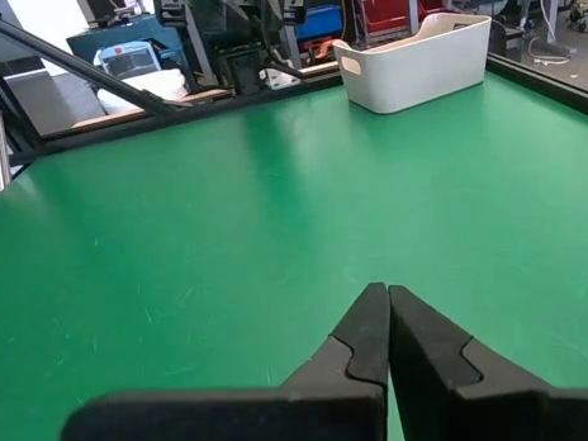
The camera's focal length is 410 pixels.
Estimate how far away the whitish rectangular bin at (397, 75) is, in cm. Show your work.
True size ≈ 20.0 cm
Edge pixels: (343, 82), (487, 42)
Size in pixels = √((487 − 343)² + (82 − 42)²) = 149 px
Depth = focal length × true size ÷ size in pixels = 410 × 20.0 ÷ 149 = 55.0 cm
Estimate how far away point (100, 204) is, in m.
0.468
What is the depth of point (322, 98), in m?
0.648
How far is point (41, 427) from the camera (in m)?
0.233
